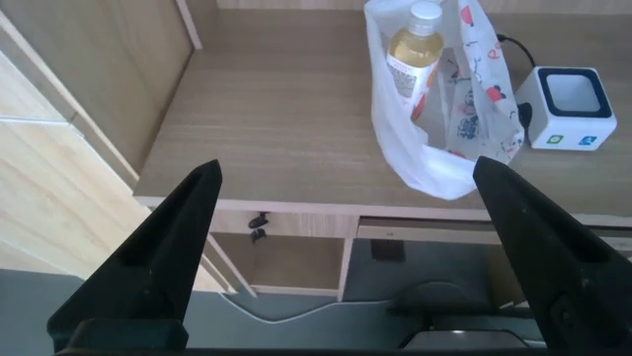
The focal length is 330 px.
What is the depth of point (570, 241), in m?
0.088
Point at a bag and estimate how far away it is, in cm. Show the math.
Location: (468, 122)
Edge pixels: (371, 110), (508, 74)
Span in the image = √((508 − 371)² + (110 − 74)²) = 142 px
Real span ≈ 20.4 cm
Distance from the camera = focal length × real span / span in the image = 330 × 20.4 / 142 = 47.4 cm
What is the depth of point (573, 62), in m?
0.585
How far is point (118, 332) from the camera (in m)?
0.065
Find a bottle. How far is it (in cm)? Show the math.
Location: (416, 48)
Edge pixels: (389, 49), (435, 65)
Span in the image = √((435 − 389)² + (65 − 49)²) = 49 px
Real span ≈ 5.9 cm
Distance from the camera = focal length × real span / span in the image = 330 × 5.9 / 49 = 39.7 cm
